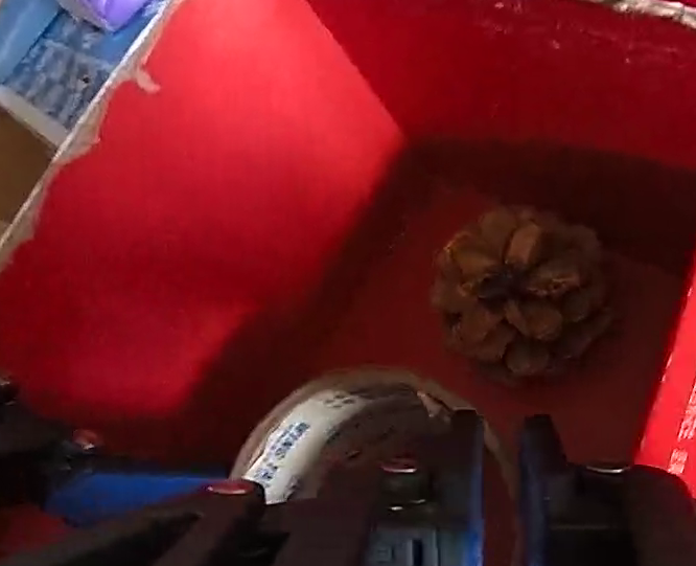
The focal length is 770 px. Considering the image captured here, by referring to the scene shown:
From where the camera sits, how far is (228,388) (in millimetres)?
245

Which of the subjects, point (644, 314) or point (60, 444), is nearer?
point (60, 444)

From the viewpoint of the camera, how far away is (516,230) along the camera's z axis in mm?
205

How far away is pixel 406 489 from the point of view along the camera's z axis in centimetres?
10.0

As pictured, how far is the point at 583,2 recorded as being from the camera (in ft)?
0.404

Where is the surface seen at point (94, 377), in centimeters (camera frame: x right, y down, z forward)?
(-7.0, 2.6, 20.6)

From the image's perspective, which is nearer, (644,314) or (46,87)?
(644,314)

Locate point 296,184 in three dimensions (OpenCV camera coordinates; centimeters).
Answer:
(-1.5, -2.9, 22.9)

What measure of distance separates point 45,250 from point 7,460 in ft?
0.168

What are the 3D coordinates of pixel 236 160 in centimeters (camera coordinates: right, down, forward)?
(-3.1, -3.3, 21.0)

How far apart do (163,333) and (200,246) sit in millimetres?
27

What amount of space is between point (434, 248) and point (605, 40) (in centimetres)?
13.4

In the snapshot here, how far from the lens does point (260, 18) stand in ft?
0.636

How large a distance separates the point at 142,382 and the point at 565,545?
154mm

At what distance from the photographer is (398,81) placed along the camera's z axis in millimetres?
212

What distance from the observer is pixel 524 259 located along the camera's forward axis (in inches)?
7.86

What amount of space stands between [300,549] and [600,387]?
0.151 metres

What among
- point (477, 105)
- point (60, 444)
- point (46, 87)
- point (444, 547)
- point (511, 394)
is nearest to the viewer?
point (444, 547)

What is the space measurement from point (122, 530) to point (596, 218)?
0.167 m

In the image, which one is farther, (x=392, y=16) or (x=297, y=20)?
(x=297, y=20)

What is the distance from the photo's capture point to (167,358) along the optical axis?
0.222m

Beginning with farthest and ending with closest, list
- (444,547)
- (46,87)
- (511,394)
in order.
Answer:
(46,87), (511,394), (444,547)

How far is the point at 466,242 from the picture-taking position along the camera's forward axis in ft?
0.698
